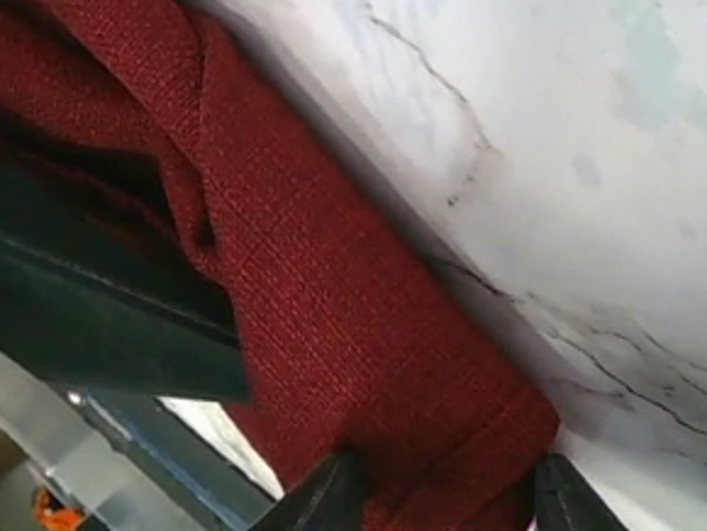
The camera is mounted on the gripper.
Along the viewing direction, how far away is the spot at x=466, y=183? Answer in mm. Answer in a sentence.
Measured from the camera, the spot at x=466, y=183 is 131 millimeters away.
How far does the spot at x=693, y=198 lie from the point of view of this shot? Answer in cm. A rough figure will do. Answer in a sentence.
From where the picture was taken, the spot at x=693, y=198 is about 10 centimeters away.
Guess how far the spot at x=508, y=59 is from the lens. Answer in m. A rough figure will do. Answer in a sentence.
Along the camera's viewing axis, the spot at x=508, y=59 is 0.11 meters out.
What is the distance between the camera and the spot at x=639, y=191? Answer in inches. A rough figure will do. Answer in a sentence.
Along the camera's viewing axis, the spot at x=639, y=191 is 4 inches out.
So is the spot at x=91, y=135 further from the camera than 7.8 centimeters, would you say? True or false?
True
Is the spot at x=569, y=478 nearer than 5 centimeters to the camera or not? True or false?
False
